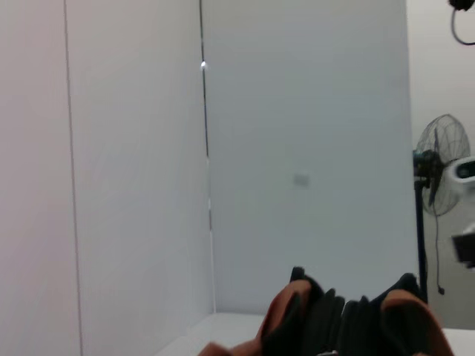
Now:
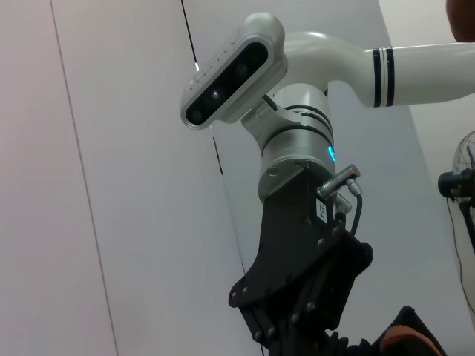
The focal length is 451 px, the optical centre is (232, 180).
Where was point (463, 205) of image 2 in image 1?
[417, 184]
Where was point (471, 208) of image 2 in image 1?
[424, 188]
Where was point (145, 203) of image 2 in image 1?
[127, 123]
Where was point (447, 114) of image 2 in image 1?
[424, 93]
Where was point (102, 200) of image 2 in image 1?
[84, 110]
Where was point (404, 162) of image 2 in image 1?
[391, 131]
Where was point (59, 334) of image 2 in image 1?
[23, 241]
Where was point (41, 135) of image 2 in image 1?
[29, 24]
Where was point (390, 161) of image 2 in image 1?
[379, 127]
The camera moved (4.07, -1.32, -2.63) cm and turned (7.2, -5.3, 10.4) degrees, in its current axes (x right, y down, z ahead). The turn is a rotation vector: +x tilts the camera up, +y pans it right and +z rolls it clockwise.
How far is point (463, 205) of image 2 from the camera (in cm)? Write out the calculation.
In image 1: (417, 184)
Lens distortion: small
Corrected for the turn = (417, 184) rotated by (-7.2, 5.3, -10.4) degrees = (471, 203)
Shift in x = 471 − 463 = 8 px, too small to triangulate
Estimated depth ≈ 251.7 cm
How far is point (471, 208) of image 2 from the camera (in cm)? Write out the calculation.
In image 1: (424, 188)
Lens distortion: small
Corrected for the turn = (424, 188) rotated by (-7.2, 5.3, -10.4) degrees = (480, 206)
Shift in x = 480 − 471 = 9 px, too small to triangulate
Estimated depth ≈ 249.9 cm
